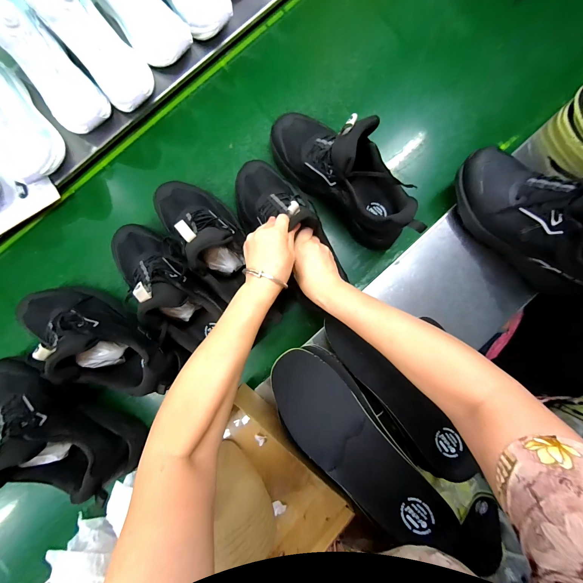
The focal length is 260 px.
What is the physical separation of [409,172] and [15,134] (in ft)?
2.410

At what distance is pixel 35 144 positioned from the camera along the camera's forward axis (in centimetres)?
46.8

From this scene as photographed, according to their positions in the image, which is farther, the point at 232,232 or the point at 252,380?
the point at 252,380

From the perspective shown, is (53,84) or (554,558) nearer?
(554,558)

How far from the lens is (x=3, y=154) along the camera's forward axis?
46.3 centimetres

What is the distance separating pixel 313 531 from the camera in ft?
1.419

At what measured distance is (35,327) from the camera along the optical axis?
459 mm

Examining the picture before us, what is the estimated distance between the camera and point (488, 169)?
446mm

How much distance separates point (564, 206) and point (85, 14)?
819 mm

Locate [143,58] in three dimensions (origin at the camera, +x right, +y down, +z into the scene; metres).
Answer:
(-0.281, -0.442, 0.492)

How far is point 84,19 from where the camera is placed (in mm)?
426

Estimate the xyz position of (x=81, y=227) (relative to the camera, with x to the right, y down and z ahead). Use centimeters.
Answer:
(-43.8, -13.3, 54.1)

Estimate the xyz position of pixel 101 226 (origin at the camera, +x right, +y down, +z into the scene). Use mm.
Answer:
(-400, -136, 545)

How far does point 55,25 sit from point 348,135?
1.661 ft

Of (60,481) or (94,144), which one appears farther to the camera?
(94,144)

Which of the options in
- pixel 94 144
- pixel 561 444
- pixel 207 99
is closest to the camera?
pixel 561 444

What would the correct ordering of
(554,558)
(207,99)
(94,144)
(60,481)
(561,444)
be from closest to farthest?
(554,558) → (561,444) → (60,481) → (94,144) → (207,99)

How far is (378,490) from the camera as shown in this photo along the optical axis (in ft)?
1.061

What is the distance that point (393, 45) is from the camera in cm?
55.3

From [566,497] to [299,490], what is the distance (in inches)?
16.95

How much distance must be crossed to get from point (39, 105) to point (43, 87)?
0.273ft

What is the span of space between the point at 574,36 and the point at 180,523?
1071mm

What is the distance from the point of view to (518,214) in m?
0.437
